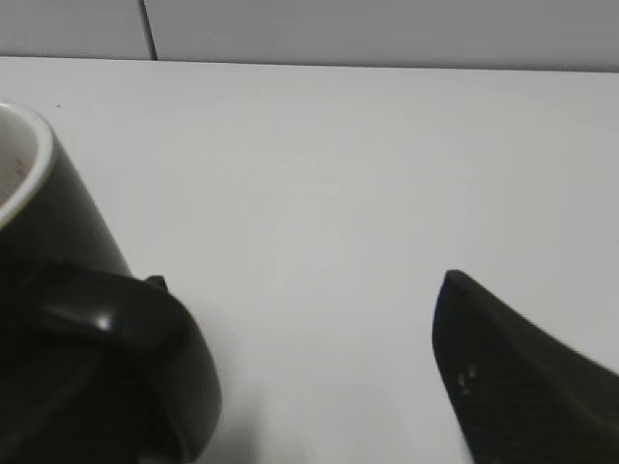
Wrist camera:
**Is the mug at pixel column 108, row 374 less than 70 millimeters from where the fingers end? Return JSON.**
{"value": true}

